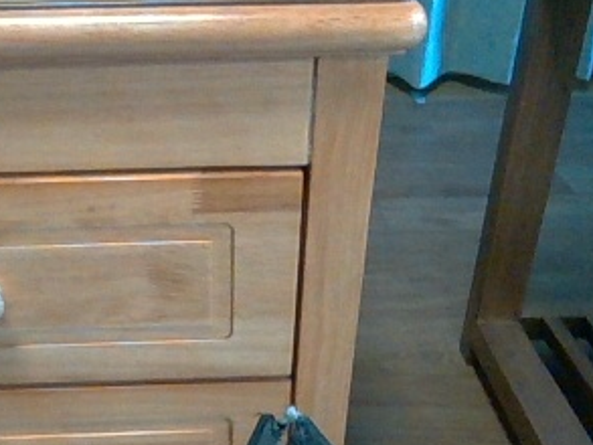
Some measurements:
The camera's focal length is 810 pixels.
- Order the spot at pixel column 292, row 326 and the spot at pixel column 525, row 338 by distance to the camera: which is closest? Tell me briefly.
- That would be the spot at pixel column 292, row 326.
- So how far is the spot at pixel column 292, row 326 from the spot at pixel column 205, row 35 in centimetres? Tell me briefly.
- About 19 centimetres.
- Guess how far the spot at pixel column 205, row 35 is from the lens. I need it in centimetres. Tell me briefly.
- Looks like 39 centimetres.
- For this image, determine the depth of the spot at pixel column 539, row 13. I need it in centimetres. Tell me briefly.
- The depth is 74 centimetres.
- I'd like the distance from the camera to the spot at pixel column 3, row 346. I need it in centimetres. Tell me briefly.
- Close to 47 centimetres.
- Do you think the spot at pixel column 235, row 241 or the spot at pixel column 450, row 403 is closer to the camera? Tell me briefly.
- Should be the spot at pixel column 235, row 241.
